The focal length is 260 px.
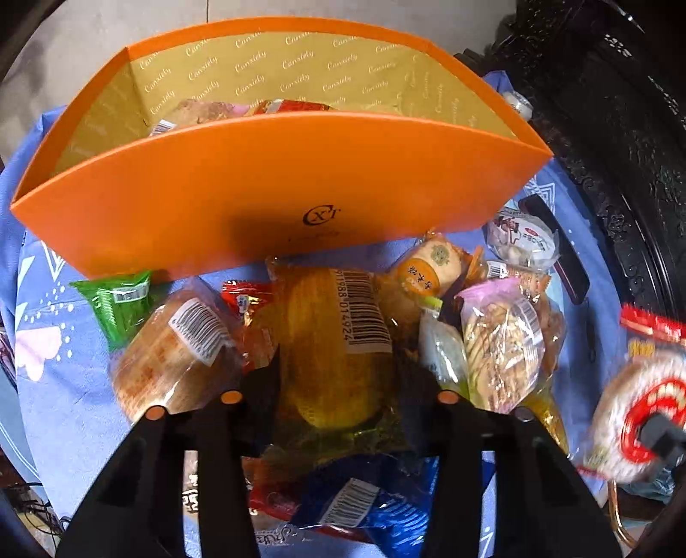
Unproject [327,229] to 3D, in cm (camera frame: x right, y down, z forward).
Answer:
(-0.7, -3.3, 16.0)

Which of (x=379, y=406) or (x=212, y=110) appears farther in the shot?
(x=212, y=110)

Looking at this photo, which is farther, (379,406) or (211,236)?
(211,236)

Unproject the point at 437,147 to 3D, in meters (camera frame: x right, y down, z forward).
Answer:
(0.047, -0.066, 0.110)

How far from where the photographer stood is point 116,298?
11.0 centimetres

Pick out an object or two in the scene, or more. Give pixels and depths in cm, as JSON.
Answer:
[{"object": "orange box", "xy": [274, 193], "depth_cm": 11.3}]

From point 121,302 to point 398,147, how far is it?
16.7 centimetres

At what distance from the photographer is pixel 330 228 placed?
0.524ft

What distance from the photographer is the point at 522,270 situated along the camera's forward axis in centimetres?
18.7

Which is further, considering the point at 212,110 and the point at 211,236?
the point at 212,110

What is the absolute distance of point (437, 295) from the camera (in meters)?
0.17

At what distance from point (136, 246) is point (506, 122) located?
0.928ft

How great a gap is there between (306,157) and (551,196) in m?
0.42

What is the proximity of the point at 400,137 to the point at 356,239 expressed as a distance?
93mm

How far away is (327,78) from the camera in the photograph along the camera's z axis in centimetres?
24.0

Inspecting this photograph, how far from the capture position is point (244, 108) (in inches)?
8.20

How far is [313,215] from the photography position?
0.14 meters

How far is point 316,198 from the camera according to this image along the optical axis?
0.13 metres
